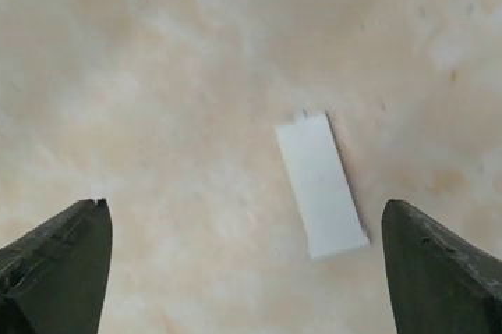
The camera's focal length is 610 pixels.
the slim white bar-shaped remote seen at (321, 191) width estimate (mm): 24
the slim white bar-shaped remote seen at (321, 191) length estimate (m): 0.062
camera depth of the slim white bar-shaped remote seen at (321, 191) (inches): 10.5
